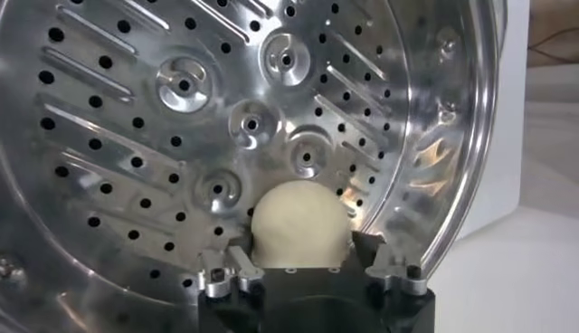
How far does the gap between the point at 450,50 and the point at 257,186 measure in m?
0.17

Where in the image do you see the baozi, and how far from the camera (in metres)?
(298, 224), 0.224 metres

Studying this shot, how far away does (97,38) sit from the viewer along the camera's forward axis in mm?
165

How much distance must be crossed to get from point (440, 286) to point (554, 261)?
0.624ft

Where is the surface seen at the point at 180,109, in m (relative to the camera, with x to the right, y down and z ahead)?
(-0.071, -0.040, 0.191)

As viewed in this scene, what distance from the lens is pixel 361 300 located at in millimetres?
139

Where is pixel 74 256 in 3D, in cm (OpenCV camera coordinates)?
(-15.1, 5.9, 20.6)

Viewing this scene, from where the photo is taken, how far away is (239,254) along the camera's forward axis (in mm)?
180

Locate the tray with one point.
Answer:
[181,136]

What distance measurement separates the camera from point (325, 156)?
0.774ft

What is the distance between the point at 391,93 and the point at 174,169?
177 millimetres

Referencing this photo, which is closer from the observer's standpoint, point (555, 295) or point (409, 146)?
point (409, 146)

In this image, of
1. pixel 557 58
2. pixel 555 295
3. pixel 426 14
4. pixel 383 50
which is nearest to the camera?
pixel 426 14

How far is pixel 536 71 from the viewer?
114.4cm

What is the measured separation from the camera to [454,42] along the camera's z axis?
7.81 inches

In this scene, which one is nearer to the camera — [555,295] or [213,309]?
[213,309]

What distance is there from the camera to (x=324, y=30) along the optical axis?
0.22m

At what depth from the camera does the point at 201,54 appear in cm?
18.8

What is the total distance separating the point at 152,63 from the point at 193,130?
0.05m
